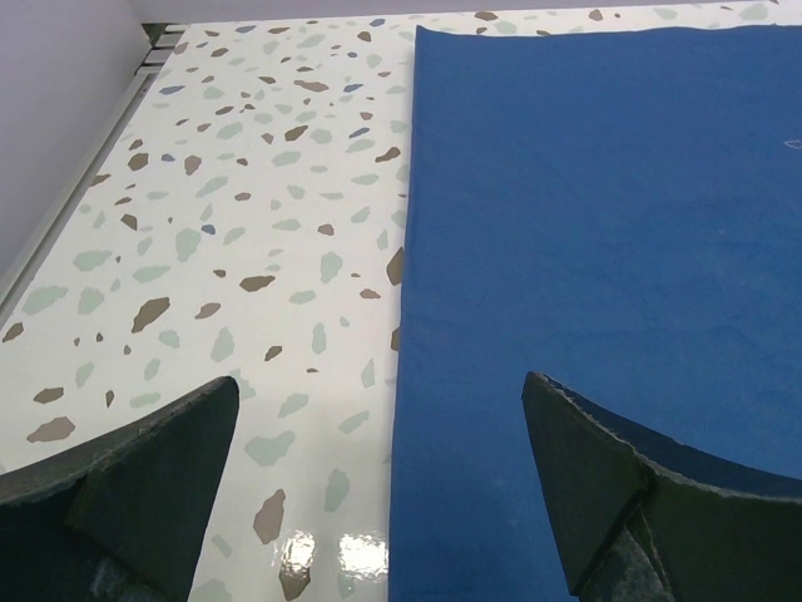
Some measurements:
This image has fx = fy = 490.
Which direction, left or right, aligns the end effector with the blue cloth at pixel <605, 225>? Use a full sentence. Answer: To bring the tool in line with the blue cloth at pixel <605, 225>, nudge it right.
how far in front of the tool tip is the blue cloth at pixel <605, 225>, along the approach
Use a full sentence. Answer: The blue cloth at pixel <605, 225> lies ahead of the gripper tips, along the gripper axis, by 0.134 m.
